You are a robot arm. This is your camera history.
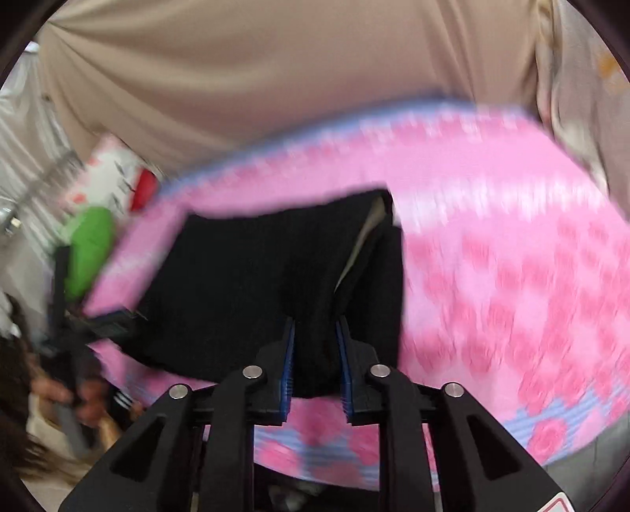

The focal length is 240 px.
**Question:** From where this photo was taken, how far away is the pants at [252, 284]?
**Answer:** Looking through the camera, the pants at [252, 284] are about 22.9 centimeters away.

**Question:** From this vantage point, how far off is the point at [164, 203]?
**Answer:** In camera coordinates, the point at [164, 203] has a depth of 66.4 centimeters.

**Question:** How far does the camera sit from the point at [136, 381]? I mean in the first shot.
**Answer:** The point at [136, 381] is at a depth of 22.0 centimeters.

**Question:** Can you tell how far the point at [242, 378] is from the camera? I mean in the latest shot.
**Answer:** From the lens, the point at [242, 378] is about 7.4 centimeters away.

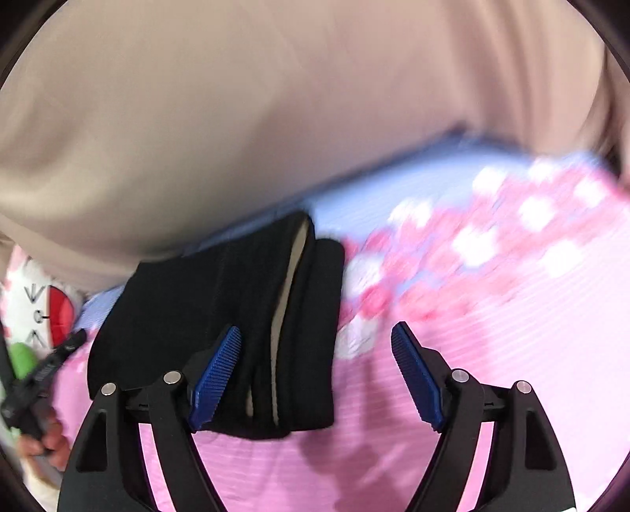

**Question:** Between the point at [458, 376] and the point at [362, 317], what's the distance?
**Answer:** The direct distance between the point at [458, 376] and the point at [362, 317] works out to 10.7 centimeters.

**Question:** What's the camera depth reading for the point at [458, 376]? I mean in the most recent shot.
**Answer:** In camera coordinates, the point at [458, 376] has a depth of 6.5 centimeters.

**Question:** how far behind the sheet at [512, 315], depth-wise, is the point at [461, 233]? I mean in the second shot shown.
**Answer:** The front-to-back separation from the sheet at [512, 315] back to the point at [461, 233] is 5.4 centimeters.

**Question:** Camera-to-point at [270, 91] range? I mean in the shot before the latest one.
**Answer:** From where the picture was taken, the point at [270, 91] is about 42.8 centimeters away.

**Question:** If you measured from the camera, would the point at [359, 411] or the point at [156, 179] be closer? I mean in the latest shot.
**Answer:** Between the point at [359, 411] and the point at [156, 179], the one more in the foreground is the point at [359, 411].

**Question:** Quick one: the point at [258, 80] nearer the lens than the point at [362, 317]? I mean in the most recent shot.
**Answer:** Yep.

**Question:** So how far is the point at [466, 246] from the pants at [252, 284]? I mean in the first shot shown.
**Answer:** The Euclidean distance from the point at [466, 246] to the pants at [252, 284] measures 20.3 centimeters.

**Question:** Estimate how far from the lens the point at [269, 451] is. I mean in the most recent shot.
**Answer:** The point at [269, 451] has a depth from the camera of 12.9 centimeters.

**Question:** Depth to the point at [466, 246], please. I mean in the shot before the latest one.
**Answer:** As far as I can tell, the point at [466, 246] is 18.9 centimeters from the camera.

